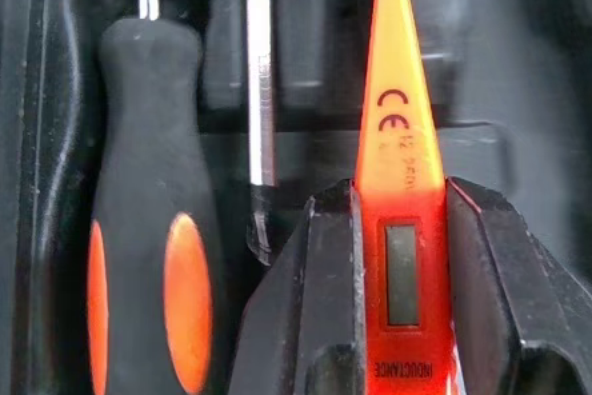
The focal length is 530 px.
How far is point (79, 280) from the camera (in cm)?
9.4
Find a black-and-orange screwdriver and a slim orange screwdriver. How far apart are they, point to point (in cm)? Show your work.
Black-and-orange screwdriver: at (158, 302), depth: about 8.9 cm
Slim orange screwdriver: at (412, 394), depth: about 8.5 cm
Gap in the image plane: about 4.5 cm
Depth gap = 8.9 - 8.5 = 0.4 cm
Total distance = sqrt(gap in the image plane^2 + depth gap^2) = sqrt(4.5^2 + 0.4^2) = 4.5 cm
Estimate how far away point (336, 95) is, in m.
0.11
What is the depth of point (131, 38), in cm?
10.0
